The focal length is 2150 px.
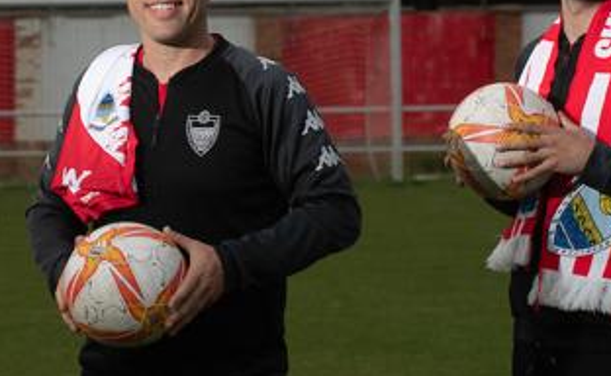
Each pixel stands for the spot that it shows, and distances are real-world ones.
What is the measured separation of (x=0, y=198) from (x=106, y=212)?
72.6ft

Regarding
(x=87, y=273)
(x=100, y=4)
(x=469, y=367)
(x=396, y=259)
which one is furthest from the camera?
(x=100, y=4)

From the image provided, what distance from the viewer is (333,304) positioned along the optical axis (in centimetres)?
1651

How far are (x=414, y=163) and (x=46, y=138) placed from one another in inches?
209

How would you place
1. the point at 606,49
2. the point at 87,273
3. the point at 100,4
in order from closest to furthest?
the point at 87,273 → the point at 606,49 → the point at 100,4

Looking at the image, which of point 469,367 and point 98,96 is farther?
point 469,367

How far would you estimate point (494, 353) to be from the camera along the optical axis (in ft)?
45.5

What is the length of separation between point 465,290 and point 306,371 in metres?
4.23

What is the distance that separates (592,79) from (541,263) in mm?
548

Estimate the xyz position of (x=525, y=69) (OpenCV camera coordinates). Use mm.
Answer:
(665, -358, 6546)

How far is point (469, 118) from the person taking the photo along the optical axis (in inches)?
241

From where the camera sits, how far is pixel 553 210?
626 centimetres

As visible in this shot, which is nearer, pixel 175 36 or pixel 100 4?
pixel 175 36

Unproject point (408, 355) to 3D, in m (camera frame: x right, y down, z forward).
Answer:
(0.66, 1.07, 13.85)

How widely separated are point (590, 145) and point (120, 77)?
134cm

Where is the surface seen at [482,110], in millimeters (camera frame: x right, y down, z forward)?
(497, -218, 6084)

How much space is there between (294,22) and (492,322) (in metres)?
16.2

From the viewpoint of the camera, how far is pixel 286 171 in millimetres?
5294

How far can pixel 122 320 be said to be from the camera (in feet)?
16.8

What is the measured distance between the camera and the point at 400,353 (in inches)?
549

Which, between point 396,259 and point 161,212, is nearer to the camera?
point 161,212

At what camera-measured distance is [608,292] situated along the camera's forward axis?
6.05 meters

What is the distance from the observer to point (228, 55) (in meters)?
5.42
